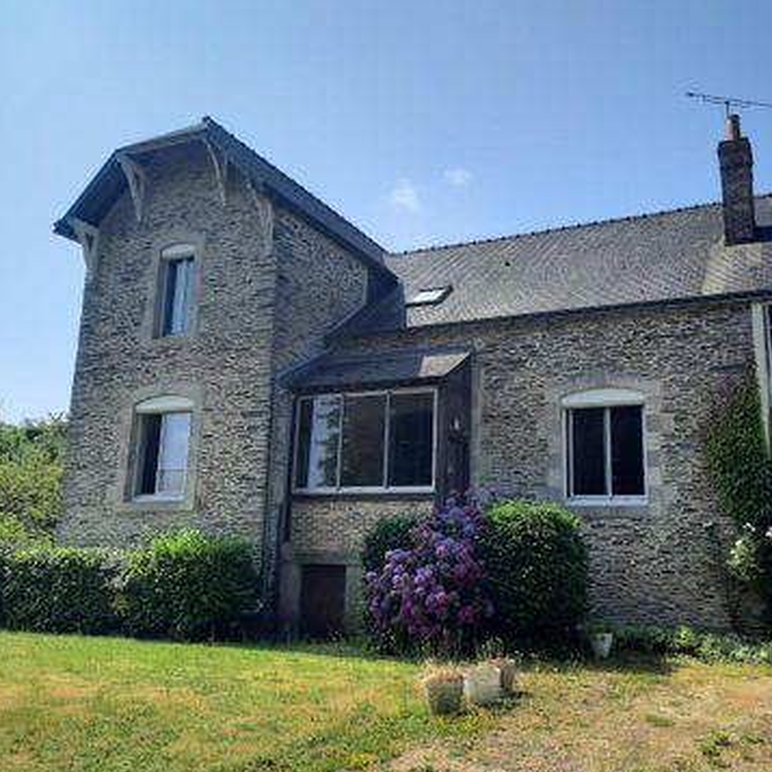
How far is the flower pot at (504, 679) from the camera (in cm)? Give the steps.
Edge pixels: (498, 658), (511, 696)
Real span ≈ 38.0 cm
Span in the image = √((511 − 498)² + (696 − 658)²) = 40 px
Focal length ≈ 790 px
Distance = focal length × real span / span in the image = 790 × 38.0 / 40 = 750.5 cm
